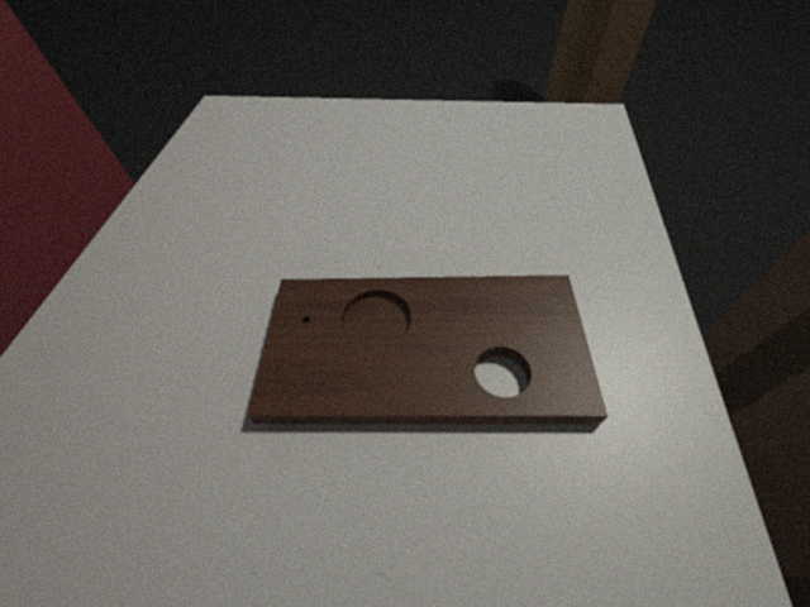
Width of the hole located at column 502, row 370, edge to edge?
3.6 centimeters.
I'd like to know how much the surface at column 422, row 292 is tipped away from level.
0°.
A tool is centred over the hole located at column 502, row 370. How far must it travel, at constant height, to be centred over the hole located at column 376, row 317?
9.4 centimeters.
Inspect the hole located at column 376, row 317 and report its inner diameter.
5.0 centimeters.
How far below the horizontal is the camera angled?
54°.
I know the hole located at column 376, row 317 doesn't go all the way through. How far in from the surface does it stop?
0.7 centimeters.
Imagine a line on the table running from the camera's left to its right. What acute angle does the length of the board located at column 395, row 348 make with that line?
1°.
